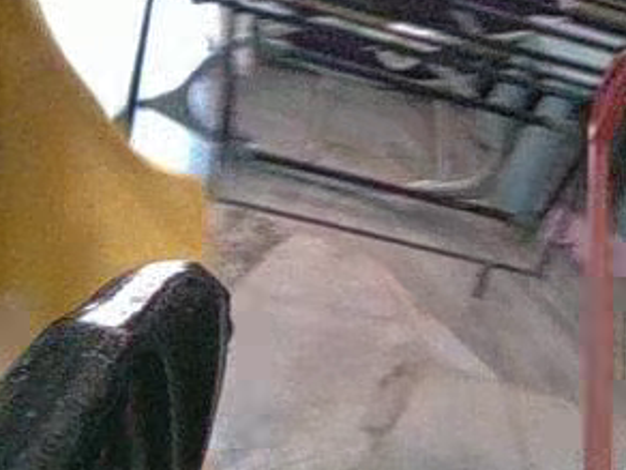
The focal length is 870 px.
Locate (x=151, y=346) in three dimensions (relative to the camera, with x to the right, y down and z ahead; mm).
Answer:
(-15, 10, 81)

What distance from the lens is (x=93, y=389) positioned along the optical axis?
2.83 inches

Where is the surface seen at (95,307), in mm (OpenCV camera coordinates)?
(-20, 7, 83)

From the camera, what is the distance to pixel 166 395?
85 millimetres

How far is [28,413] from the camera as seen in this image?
0.068 m

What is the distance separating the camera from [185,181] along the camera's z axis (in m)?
0.263

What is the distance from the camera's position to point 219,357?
10.8 cm

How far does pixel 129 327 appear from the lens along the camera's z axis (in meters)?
0.080

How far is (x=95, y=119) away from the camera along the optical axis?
221 mm

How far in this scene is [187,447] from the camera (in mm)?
95

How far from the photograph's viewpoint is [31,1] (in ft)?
0.641
